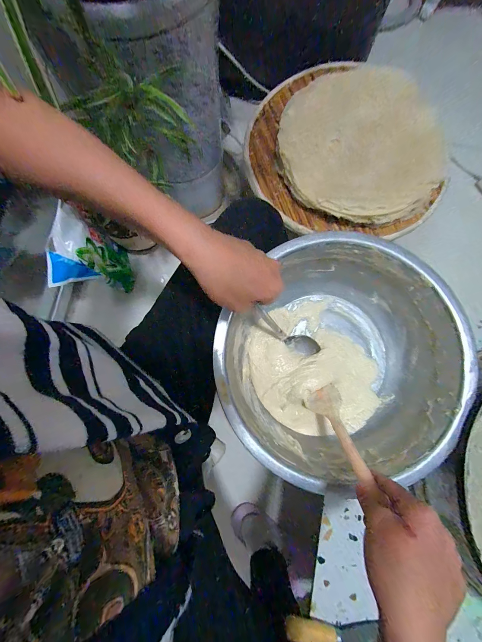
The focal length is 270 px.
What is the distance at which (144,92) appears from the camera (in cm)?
38.5

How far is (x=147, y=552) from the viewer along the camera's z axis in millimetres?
209

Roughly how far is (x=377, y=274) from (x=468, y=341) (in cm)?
15.1

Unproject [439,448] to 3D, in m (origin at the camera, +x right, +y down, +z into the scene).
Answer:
(0.257, 0.165, 0.342)

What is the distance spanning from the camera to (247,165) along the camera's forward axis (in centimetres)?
65.6

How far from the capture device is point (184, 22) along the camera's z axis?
14.08 inches

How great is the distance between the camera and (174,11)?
1.113 ft

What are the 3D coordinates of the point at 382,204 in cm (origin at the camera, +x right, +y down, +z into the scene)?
(30.6, -25.2, 57.4)

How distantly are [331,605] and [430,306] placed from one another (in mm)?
473

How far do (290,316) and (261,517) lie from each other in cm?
53.0

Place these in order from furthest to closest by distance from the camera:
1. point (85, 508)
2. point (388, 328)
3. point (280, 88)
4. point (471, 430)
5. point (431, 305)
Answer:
point (280, 88) > point (388, 328) > point (431, 305) > point (471, 430) > point (85, 508)

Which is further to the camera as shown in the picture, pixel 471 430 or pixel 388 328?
pixel 388 328

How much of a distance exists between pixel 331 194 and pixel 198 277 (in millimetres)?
504

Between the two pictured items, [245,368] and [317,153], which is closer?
[245,368]

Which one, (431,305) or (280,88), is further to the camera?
(280,88)

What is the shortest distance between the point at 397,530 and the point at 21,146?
42.1cm

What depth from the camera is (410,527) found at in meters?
0.217

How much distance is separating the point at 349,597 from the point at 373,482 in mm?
272

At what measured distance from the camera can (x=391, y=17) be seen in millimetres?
970

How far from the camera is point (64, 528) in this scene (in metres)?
0.156

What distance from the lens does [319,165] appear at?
2.020 feet

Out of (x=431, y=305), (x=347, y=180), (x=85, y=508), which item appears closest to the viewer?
(x=85, y=508)

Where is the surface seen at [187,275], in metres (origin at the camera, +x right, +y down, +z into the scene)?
(-0.082, -0.070, 0.409)
